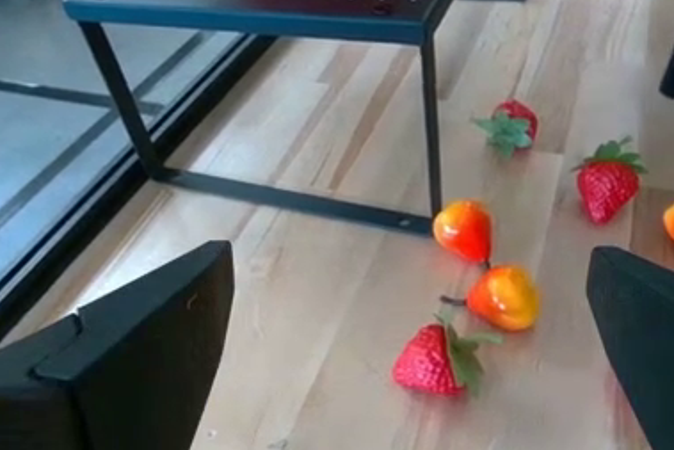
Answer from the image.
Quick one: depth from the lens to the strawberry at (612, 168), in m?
0.324
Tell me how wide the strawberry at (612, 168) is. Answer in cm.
4.1
